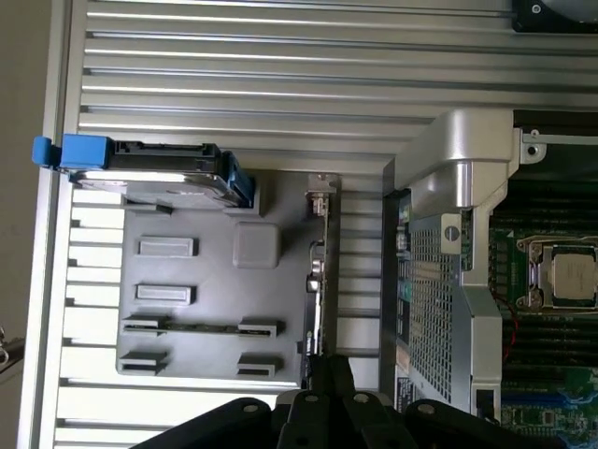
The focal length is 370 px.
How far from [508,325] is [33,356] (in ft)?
1.557

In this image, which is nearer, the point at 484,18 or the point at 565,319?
the point at 565,319

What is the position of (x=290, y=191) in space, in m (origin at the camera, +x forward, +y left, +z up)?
(0.374, 0.008, 0.038)

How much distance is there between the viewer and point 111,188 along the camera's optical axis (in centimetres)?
26.0

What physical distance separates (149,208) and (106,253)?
8.9 cm

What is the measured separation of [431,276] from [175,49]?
1.138ft

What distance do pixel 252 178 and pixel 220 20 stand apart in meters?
0.193

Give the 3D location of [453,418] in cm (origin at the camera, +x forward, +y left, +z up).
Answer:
(9.5, -4.1, -4.9)

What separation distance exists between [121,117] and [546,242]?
1.475 feet

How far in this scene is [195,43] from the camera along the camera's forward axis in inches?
15.46

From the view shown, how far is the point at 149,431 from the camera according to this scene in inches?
14.37

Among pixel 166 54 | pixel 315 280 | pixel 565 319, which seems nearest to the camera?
pixel 315 280

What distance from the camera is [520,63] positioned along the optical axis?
0.389m

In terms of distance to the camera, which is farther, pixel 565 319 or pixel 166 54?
pixel 166 54

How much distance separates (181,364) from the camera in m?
0.360

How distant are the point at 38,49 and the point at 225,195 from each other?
34.1 cm

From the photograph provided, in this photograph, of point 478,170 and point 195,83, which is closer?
point 478,170

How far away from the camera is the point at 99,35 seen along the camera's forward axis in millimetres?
401

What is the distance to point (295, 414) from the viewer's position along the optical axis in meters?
0.095

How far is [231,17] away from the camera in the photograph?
39.5cm

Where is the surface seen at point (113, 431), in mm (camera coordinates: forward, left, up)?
(365, 186, -204)

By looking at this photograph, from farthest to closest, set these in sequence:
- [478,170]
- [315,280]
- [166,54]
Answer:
[166,54]
[315,280]
[478,170]

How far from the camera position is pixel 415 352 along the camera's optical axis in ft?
0.984
